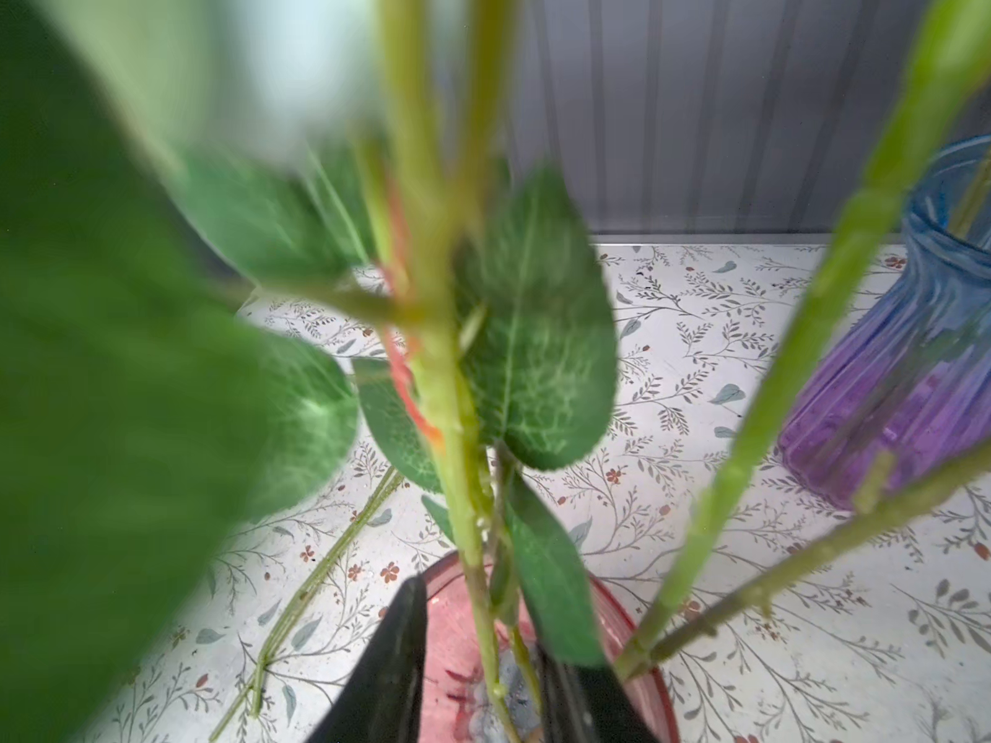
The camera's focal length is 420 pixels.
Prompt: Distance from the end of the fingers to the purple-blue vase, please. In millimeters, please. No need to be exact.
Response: 281 mm

